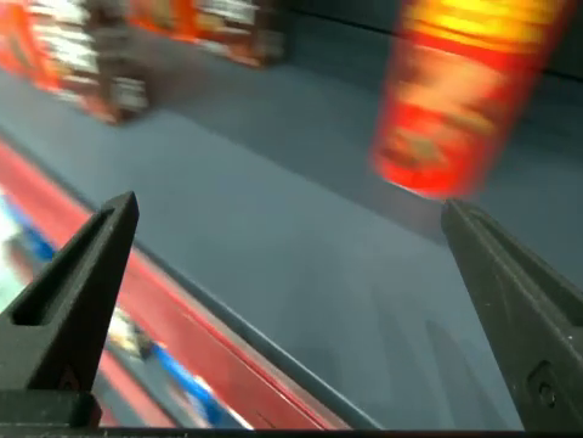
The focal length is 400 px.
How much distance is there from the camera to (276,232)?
27.1cm

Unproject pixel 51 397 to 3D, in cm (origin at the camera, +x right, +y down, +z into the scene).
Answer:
(-3.7, 2.8, 5.8)

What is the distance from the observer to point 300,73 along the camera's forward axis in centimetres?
44.5

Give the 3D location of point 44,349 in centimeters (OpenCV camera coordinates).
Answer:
(-4.4, 2.3, 6.6)

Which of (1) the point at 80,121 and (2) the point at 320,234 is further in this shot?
(1) the point at 80,121

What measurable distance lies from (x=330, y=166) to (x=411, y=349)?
0.161 metres

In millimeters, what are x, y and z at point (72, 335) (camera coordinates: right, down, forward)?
(-44, 23, 76)

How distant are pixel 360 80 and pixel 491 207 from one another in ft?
0.679

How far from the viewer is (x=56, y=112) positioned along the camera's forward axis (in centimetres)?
37.8

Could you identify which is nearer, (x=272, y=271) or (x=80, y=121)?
(x=272, y=271)

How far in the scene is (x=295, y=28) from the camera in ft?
1.562

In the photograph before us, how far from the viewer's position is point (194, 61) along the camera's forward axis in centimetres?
46.6

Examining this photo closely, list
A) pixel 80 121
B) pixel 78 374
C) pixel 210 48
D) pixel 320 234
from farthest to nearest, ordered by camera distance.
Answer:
pixel 210 48, pixel 80 121, pixel 320 234, pixel 78 374

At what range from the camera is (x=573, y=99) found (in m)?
0.367

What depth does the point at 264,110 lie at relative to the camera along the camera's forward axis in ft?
1.278

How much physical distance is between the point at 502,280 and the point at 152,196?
25.4 cm

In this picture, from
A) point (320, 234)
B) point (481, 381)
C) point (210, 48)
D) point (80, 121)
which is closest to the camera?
point (481, 381)

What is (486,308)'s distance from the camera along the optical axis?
103 millimetres

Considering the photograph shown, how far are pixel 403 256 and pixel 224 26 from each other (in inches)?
14.21

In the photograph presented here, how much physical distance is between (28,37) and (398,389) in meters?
0.450

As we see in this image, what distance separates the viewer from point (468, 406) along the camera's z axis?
7.86 inches

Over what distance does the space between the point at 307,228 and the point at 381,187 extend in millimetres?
73

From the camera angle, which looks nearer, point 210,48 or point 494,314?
point 494,314
